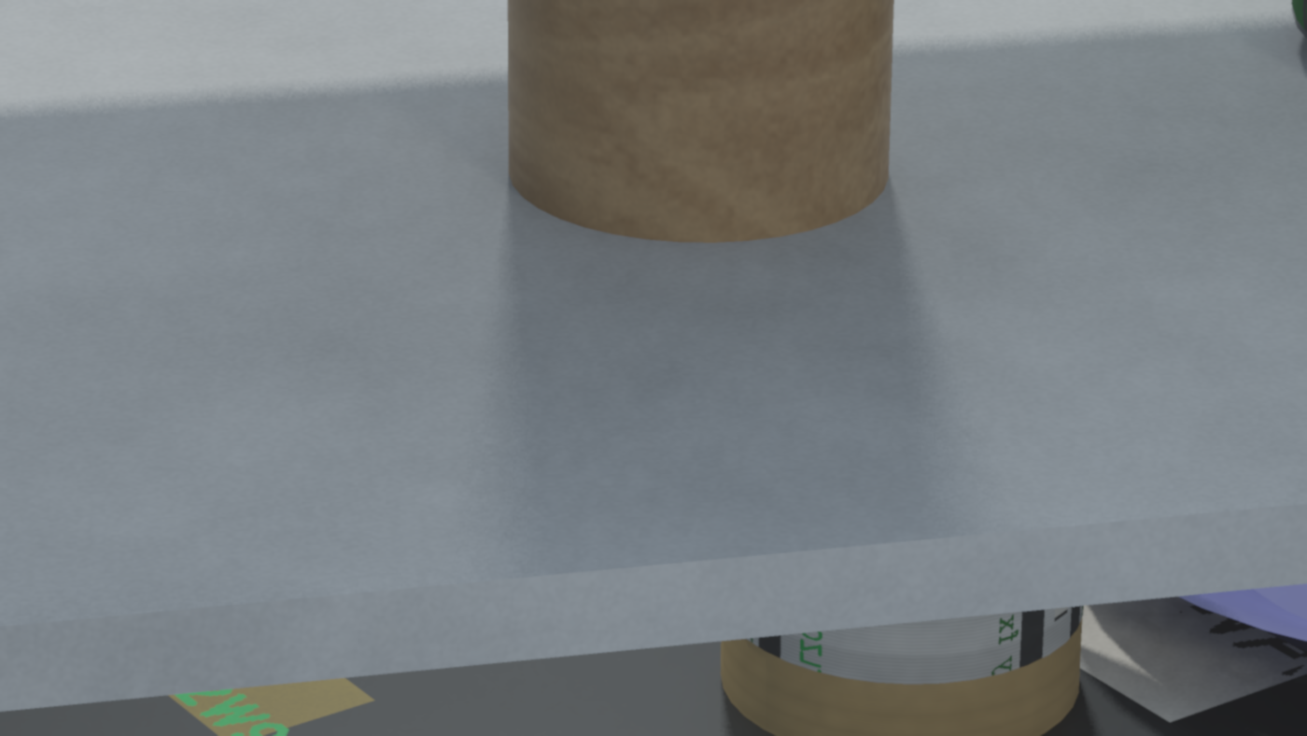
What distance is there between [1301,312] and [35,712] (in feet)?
1.027

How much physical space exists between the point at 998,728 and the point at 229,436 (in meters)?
0.293

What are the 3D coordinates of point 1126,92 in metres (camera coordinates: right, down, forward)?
(0.061, -0.036, 0.584)

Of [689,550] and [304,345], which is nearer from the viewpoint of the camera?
[689,550]

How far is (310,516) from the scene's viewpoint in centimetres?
46.8

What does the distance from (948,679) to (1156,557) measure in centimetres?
27.8

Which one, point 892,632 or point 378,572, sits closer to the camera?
point 378,572

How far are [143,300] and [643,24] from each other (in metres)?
0.066

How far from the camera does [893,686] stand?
0.747 meters

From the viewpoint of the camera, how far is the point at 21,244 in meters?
0.534

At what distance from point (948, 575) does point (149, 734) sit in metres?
0.318

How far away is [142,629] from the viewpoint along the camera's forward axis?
0.448m

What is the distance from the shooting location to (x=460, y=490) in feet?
1.554

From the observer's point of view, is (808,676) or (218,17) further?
(808,676)

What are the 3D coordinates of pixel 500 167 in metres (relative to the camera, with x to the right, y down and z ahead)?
(-0.019, -0.025, 0.558)

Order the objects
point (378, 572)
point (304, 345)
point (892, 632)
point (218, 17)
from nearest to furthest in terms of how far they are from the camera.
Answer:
1. point (378, 572)
2. point (304, 345)
3. point (218, 17)
4. point (892, 632)

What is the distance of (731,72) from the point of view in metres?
0.528

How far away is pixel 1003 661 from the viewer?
74.9 centimetres

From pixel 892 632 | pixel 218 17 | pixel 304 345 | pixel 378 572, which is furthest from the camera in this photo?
pixel 892 632

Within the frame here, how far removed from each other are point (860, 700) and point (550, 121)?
23.1 centimetres

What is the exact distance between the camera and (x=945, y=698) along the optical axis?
748mm

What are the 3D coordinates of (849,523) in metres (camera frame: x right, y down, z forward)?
(0.020, 0.016, 0.467)

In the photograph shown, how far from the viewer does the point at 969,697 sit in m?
0.749
